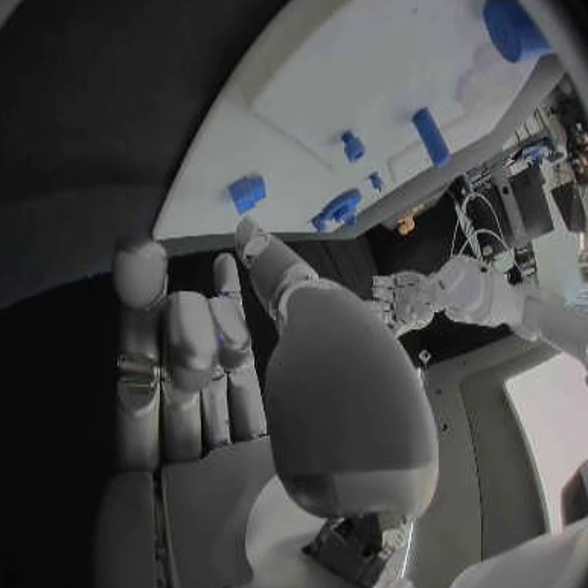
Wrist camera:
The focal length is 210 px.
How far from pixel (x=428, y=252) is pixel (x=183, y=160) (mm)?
Approx. 2854 millimeters.
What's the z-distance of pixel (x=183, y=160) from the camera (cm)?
Approx. 10.3 centimeters.
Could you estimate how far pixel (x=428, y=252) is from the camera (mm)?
Approx. 2312 millimeters.
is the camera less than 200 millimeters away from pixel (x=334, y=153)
Yes.
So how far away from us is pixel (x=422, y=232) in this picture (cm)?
Approx. 234.7 centimeters.
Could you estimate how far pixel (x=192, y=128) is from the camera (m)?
Approx. 0.087 meters.
